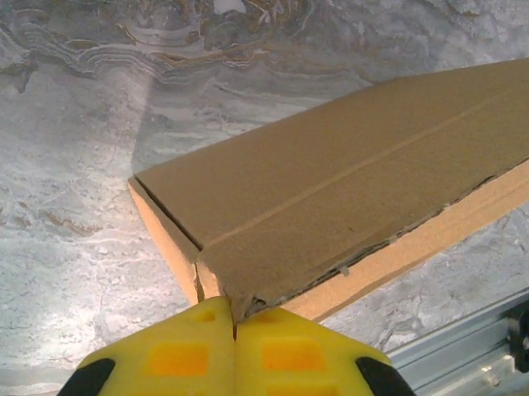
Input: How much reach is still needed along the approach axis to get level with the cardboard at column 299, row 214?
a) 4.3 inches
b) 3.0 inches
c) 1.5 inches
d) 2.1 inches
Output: c) 1.5 inches
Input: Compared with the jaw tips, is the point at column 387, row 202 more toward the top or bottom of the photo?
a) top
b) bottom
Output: a) top
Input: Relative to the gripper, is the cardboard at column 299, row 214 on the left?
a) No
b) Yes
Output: a) No
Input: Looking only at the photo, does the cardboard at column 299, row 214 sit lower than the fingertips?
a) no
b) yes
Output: a) no
